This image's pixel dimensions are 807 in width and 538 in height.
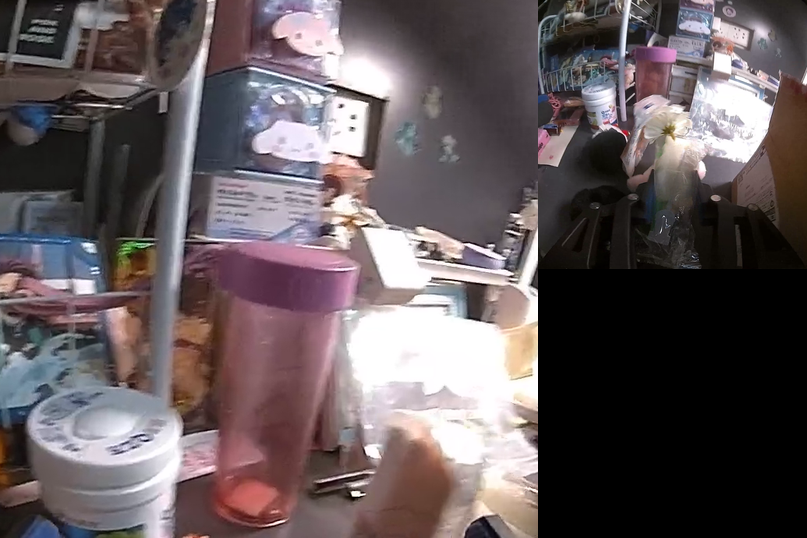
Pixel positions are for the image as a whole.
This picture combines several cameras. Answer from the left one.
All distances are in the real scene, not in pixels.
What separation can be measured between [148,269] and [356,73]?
0.395 m

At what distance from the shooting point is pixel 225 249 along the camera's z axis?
25.1cm

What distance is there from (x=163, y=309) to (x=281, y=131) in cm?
19.1

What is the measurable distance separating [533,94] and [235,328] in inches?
29.64

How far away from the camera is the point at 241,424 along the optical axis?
258 mm

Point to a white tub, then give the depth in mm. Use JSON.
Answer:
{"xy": [109, 476], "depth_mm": 171}

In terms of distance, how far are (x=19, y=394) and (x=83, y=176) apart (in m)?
0.273

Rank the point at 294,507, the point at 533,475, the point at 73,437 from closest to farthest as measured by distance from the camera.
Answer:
the point at 73,437 → the point at 294,507 → the point at 533,475

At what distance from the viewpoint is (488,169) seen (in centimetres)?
69.8

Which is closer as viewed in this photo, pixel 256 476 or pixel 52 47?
pixel 52 47

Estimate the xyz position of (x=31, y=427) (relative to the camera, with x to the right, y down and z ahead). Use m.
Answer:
(-0.106, 0.066, 0.184)

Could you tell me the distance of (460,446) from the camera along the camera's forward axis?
0.635 ft

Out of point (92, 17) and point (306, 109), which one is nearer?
point (92, 17)

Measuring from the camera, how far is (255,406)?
253 millimetres

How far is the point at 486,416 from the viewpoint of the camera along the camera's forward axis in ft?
1.332

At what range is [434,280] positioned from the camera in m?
0.454

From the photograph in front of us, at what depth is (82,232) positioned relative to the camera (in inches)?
17.30

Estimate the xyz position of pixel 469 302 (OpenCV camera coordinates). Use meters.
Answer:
(0.233, 0.030, 0.522)
